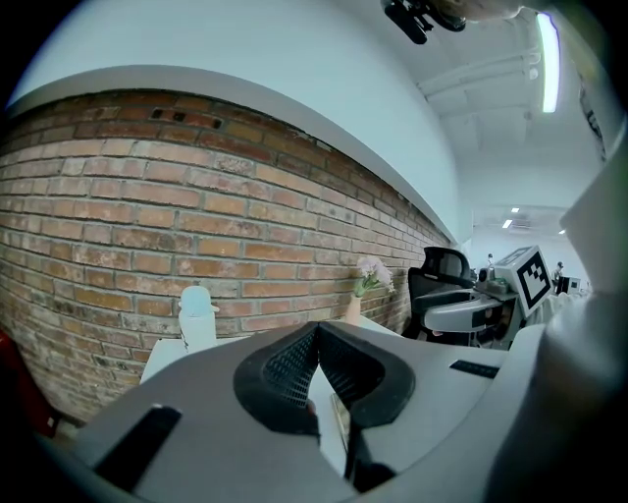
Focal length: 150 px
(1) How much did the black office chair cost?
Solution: Can't tell from the photo.
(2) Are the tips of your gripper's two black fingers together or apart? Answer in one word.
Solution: Together
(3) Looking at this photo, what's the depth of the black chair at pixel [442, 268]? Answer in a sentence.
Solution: It's about 0.639 m away.
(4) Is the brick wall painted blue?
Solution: No, it's reddish-brown and tan.
